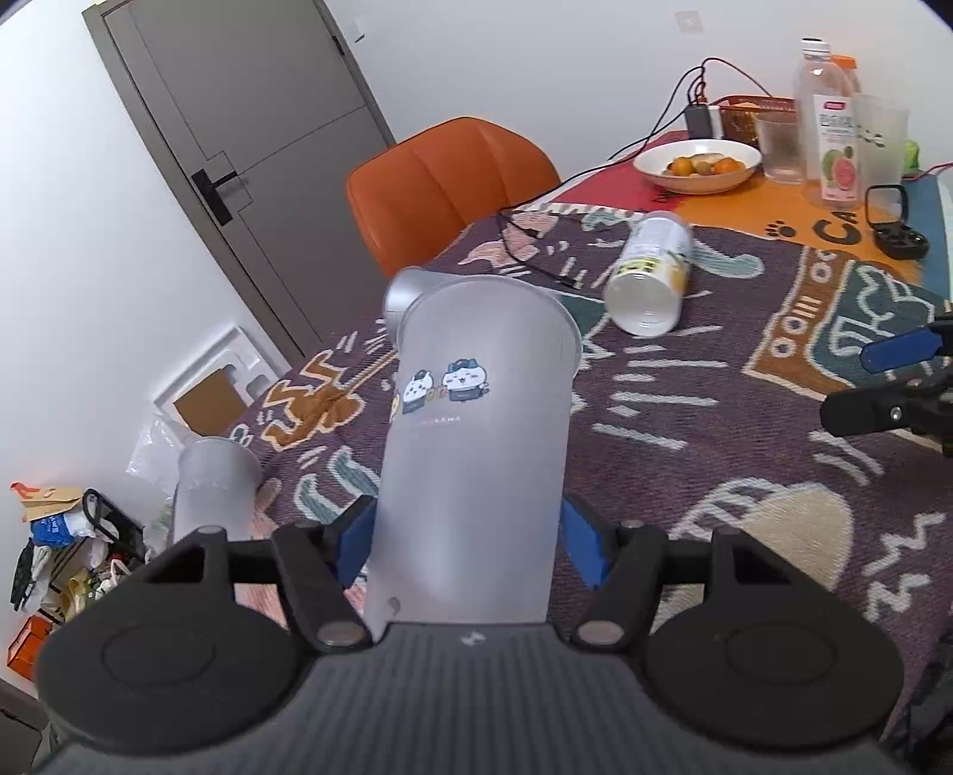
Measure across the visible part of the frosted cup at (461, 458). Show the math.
Actual size ≈ 6.0 cm
Edges: (384, 453), (565, 466)
Apparent size = √((565 − 384)² + (466 − 453)²) = 181 px
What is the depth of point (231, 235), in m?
1.395
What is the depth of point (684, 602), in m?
0.195
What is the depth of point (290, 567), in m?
0.078
